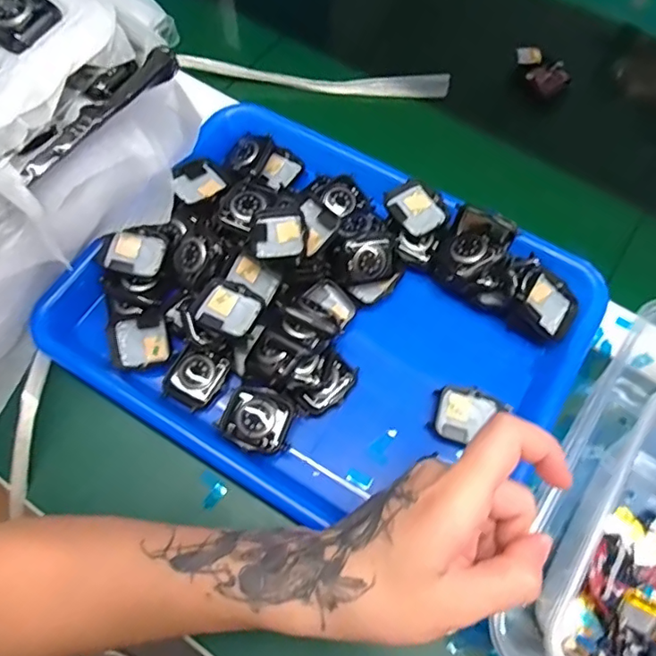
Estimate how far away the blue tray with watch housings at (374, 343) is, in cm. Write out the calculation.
Opposite edges: (33, 336), (606, 285)
Physical span ≈ 39.6 cm
Span in the image = √((606 − 33)² + (336 − 285)²) = 575 px
Focal length ≈ 530 px
Distance = focal length × physical span ÷ span in the image = 530 × 39.6 ÷ 575 = 36.5 cm
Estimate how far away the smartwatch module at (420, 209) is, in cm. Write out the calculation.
Opposite edges: (401, 185), (431, 233)
Physical span ≈ 4.2 cm
Span in the image = √((431 − 401)² + (233 − 185)²) = 57 px
Distance = focal length × physical span ÷ span in the image = 530 × 4.2 ÷ 57 = 39.1 cm
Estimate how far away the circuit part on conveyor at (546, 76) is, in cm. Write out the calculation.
Opposite edges: (520, 46), (549, 99)
Physical span ≈ 5.5 cm
Span in the image = √((549 − 520)² + (99 − 46)²) = 60 px
Distance = focal length × physical span ÷ span in the image = 530 × 5.5 ÷ 60 = 48.6 cm
